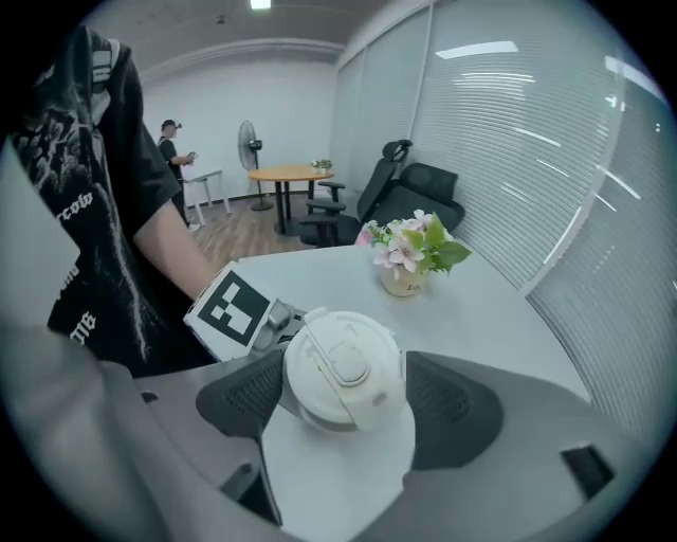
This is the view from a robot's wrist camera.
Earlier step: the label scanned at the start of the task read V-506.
**Work out how far the round white lid @ (344, 365) is from pixel (426, 227). Give it in cm.**
32.1cm

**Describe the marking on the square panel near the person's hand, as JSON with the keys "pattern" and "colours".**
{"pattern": "blocky square fiducial marker", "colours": ["black", "white"]}

**Report the depth value at the round white lid @ (344, 365). Give it in cm.**
8.8cm

**Roughly how far is pixel (249, 224) from pixel (383, 372) in the actual scene (cm)?**
272.0cm

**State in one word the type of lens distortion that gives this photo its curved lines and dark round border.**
Fisheye

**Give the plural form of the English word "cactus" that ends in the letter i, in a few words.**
It is "cacti"

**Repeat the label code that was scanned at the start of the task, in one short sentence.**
The scanned label code was V-506.

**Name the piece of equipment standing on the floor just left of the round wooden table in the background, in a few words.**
A black pedestal fan

